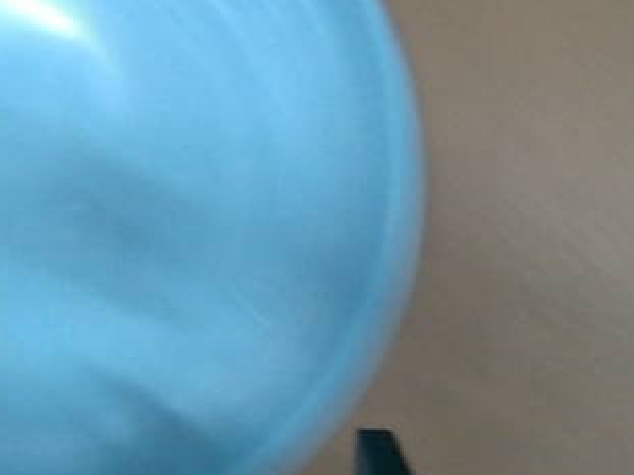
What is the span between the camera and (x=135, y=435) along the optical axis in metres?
0.215

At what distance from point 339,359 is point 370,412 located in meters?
0.029

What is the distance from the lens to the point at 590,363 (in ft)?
0.799

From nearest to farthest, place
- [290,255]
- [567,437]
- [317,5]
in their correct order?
1. [317,5]
2. [290,255]
3. [567,437]

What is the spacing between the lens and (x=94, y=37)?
0.195 metres

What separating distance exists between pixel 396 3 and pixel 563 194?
7.1 cm

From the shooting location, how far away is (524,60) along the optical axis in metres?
0.220

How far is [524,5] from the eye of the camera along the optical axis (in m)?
0.216

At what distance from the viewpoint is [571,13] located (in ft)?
0.718

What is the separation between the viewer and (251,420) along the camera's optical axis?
0.699 ft

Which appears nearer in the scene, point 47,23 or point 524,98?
point 47,23

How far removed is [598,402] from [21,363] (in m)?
0.167

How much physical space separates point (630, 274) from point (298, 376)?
10.1 centimetres

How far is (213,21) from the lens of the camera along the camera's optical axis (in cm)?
19.7

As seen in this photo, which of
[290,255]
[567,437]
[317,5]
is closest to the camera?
[317,5]

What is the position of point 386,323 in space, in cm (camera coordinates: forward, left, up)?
(22.6, -1.9, -2.3)

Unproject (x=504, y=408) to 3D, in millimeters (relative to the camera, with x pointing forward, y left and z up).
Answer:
(243, -54, -50)

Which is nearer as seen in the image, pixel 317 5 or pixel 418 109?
pixel 317 5

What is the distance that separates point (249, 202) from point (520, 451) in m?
0.112

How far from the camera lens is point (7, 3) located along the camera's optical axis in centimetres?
19.0

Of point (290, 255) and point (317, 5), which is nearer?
point (317, 5)

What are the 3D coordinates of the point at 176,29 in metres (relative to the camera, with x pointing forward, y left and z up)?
(0.197, 0.036, 0.053)

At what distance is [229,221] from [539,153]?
0.288ft
